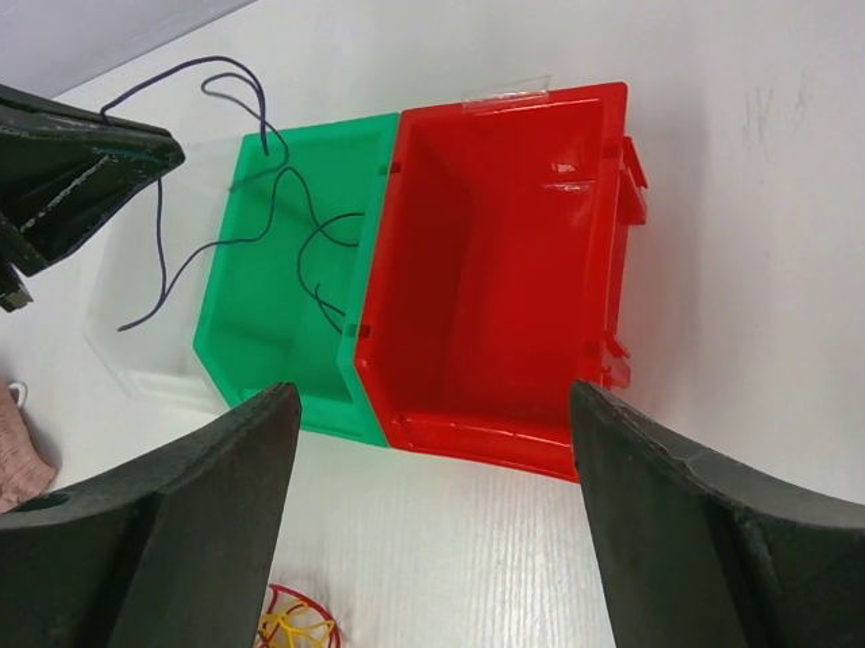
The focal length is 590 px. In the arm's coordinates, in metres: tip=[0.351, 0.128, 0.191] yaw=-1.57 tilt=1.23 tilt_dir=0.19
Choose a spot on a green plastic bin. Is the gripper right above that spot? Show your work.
Green plastic bin: pixel (265, 340)
Spot straight below the gripper: (598, 449)
Error right in the image: about -0.205 m
Error up in the image: about 0.077 m
Image right, in the arm's axes = (cos(yaw), sin(yaw)) = (cos(-1.57), sin(-1.57)) = (0.001, -1.000)
Image up, in the arm's axes = (-sin(yaw), cos(yaw)) = (1.000, 0.001)
Move = error right * image right + error up * image up = -0.205 * (0.001, -1.000) + 0.077 * (1.000, 0.001) = (0.077, 0.205) m
New position = tip + move = (0.351, 0.128) + (0.077, 0.205) = (0.428, 0.333) m
Distance to move = sqrt(0.077^2 + 0.205^2) = 0.219 m
Lined up (within 0.02 m)? 0.219 >= 0.02, so no
